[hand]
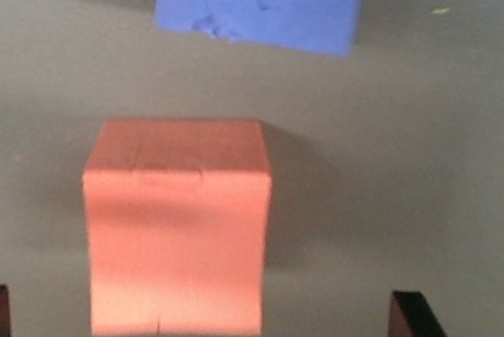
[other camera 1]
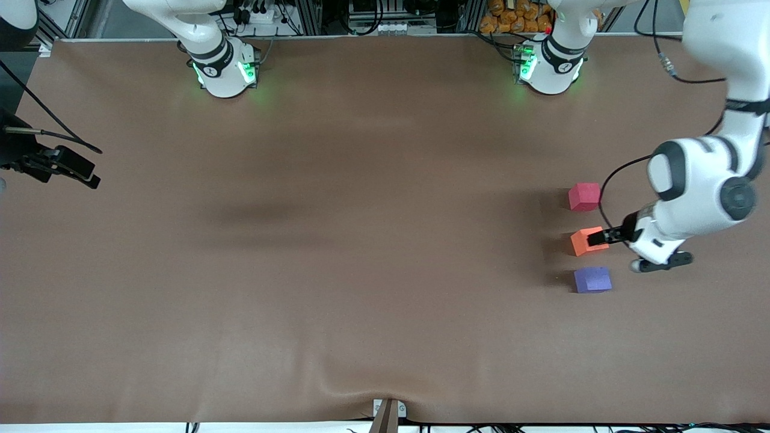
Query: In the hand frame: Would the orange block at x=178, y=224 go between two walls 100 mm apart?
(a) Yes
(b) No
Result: a
